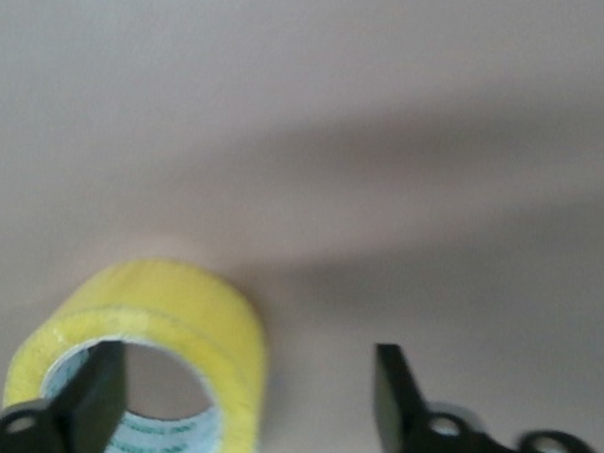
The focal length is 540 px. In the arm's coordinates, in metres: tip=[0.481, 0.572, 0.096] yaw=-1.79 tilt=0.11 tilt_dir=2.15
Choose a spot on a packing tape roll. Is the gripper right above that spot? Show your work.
Packing tape roll: at (170, 306)
Spot straight below the gripper: (281, 251)
Gap right in the image ≈ -0.039 m
Gap up in the image ≈ 0.000 m
Image right, in the arm's axes = (cos(yaw), sin(yaw)) = (cos(-1.79), sin(-1.79)) = (-0.217, -0.976)
Image up, in the arm's axes = (-sin(yaw), cos(yaw)) = (0.976, -0.217)
Move = gap right × image right + gap up × image up = -0.039 × (-0.217, -0.976) + 0.000 × (0.976, -0.217) = (0.008, 0.038) m
Goal = tip + move = (0.481, 0.572) + (0.008, 0.038) = (0.489, 0.610) m
Length of the move = √(0.008² + 0.038²) = 0.039 m
Lined up (within 0.02 m)? 0.039 ≥ 0.02, so no
